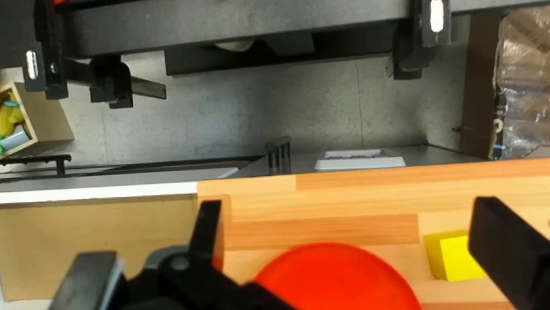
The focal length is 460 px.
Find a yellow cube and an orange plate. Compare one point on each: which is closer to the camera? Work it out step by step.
Yellow cube: at (455, 266), depth ≈ 42.6 cm
Orange plate: at (330, 279), depth ≈ 46.9 cm
Depths: 42.6 < 46.9
Answer: yellow cube
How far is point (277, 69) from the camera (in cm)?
109.2
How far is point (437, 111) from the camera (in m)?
1.063
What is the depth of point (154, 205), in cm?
57.6
